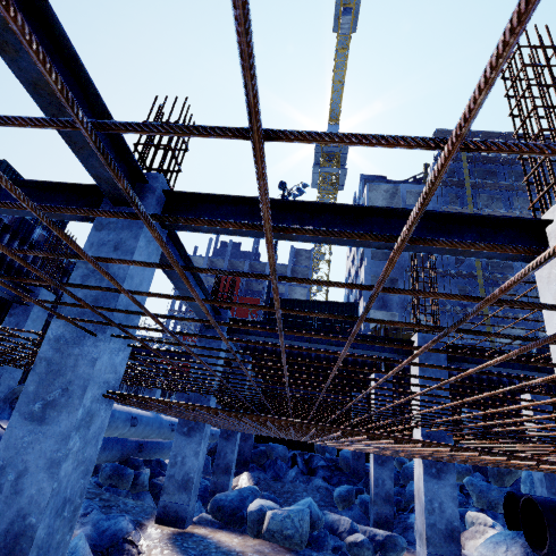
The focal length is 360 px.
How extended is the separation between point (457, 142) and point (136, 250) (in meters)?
3.65

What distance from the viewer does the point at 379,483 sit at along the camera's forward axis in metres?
11.7

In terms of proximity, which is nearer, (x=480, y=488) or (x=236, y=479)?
(x=480, y=488)

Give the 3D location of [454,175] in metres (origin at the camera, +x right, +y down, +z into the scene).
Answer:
(22.86, -13.53, 47.39)

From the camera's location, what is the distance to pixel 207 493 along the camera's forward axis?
12263 millimetres

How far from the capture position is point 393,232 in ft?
13.6

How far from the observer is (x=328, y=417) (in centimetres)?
872

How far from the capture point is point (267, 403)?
727 cm

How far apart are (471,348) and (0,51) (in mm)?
9299

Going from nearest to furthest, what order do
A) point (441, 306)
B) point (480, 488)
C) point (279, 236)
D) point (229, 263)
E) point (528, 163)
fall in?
1. point (279, 236)
2. point (480, 488)
3. point (441, 306)
4. point (528, 163)
5. point (229, 263)

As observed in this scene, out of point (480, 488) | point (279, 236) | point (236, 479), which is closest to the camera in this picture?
point (279, 236)

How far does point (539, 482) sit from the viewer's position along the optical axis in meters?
11.9

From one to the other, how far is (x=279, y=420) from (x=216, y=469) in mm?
9962

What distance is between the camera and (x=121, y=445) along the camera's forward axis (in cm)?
973

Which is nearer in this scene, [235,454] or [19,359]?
[19,359]

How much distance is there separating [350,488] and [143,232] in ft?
41.4

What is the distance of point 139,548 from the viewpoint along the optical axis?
20.7 ft

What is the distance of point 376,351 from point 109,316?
6.37 metres

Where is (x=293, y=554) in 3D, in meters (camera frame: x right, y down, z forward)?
(0.25, 4.78, 6.65)

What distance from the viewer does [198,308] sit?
23.9 feet

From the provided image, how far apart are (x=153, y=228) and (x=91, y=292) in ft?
9.04

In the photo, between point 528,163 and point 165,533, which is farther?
point 528,163

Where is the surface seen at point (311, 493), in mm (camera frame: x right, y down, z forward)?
(1218, 7983, 14182)
